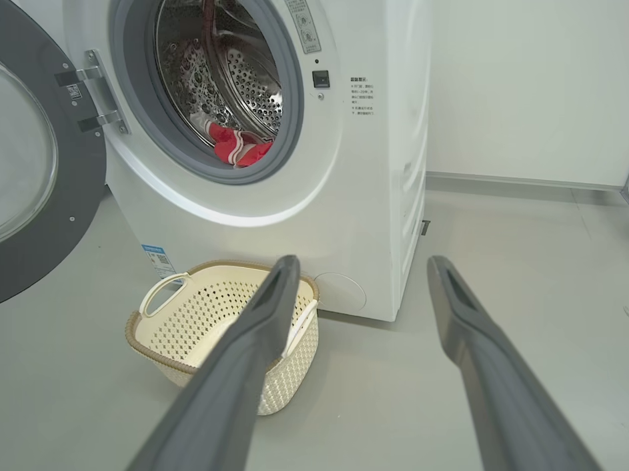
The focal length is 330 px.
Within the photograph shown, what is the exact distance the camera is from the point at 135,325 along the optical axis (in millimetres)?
540

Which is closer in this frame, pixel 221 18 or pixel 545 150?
pixel 221 18

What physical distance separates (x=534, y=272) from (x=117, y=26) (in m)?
0.93

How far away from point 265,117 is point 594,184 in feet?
3.12

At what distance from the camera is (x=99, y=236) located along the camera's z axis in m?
1.15

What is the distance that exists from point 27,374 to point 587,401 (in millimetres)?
1053

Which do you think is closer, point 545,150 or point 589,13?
point 589,13

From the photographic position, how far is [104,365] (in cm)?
69.1

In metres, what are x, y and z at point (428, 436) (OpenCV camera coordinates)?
(0.175, 0.311, 0.473)

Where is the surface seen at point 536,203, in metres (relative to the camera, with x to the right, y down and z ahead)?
(0.714, -0.106, 1.004)

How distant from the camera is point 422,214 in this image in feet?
3.28

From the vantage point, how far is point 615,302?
633 millimetres

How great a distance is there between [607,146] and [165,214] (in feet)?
3.69

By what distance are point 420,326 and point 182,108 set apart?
630mm

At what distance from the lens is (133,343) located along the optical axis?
0.50 meters

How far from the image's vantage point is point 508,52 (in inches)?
32.39

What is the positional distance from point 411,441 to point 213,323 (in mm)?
441

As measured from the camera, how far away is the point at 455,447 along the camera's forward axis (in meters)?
0.45

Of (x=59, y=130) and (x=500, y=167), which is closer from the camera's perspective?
(x=59, y=130)

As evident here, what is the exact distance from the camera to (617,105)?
2.561 feet

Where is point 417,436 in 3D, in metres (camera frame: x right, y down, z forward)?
(0.158, 0.312, 0.476)

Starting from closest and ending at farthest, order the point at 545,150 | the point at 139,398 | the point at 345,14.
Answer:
the point at 345,14
the point at 139,398
the point at 545,150

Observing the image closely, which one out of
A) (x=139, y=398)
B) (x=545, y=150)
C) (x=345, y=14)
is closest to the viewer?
(x=345, y=14)
